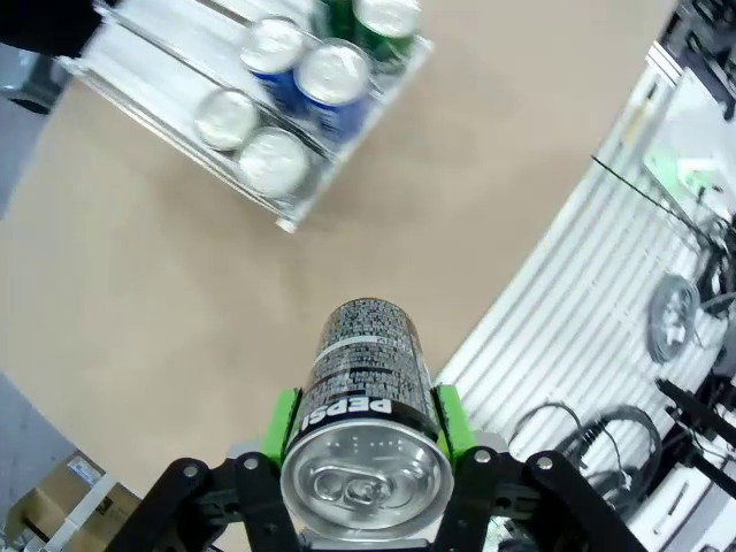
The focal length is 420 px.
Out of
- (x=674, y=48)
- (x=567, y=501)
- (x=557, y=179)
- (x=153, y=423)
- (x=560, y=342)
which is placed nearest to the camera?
(x=567, y=501)

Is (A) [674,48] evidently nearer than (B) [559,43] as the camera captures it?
No

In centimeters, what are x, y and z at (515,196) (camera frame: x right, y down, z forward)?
(15.8, -9.0, 42.4)

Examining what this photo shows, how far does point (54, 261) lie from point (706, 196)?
3.240ft

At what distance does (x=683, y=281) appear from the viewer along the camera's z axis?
0.566m

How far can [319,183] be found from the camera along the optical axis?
0.414 meters

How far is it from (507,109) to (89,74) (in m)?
0.510

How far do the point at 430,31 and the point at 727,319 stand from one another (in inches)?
29.13

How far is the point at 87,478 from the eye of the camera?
4.161ft

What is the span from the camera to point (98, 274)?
16.67 inches

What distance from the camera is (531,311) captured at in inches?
22.75

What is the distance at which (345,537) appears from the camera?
0.110 metres

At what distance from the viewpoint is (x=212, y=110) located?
28.8 centimetres

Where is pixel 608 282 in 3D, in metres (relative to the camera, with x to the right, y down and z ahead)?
(0.375, 0.005, 0.575)

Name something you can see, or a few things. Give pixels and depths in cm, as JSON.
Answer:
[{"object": "black Pepsi can", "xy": [365, 375], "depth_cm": 12.3}]

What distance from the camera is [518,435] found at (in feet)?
1.982

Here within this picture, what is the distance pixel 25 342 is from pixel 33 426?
1518mm

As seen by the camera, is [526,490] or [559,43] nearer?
[526,490]
